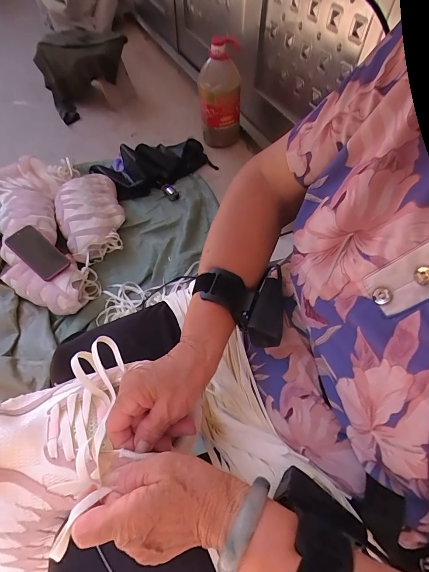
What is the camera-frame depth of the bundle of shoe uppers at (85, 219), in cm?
102.6
